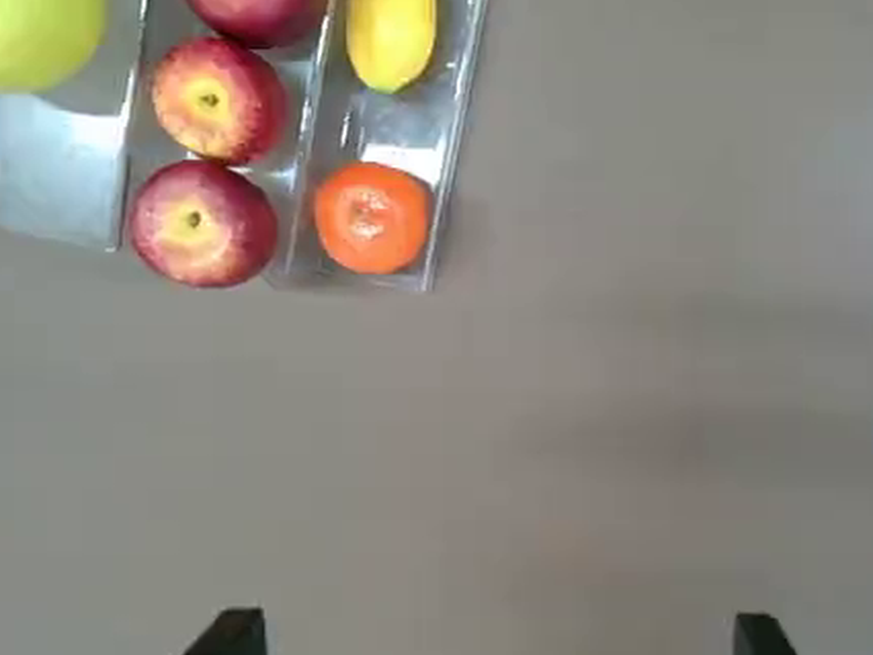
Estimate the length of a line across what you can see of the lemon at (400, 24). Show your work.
Physical size ≈ 5.5 cm
Endpoints: (347, 24), (435, 24)
Size in the image = 435 − 347 = 88 px
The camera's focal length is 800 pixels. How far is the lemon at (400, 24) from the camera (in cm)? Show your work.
Distance from the camera = focal length × physical size ÷ size in the image = 800 × 5.5 ÷ 88 = 50.0 cm
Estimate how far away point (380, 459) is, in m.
0.631
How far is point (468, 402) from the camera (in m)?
0.623
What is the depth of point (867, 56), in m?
0.579
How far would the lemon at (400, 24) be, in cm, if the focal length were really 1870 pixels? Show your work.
Distance from the camera = focal length × physical size ÷ size in the image = 1870 × 5.5 ÷ 88 = 116.9 cm
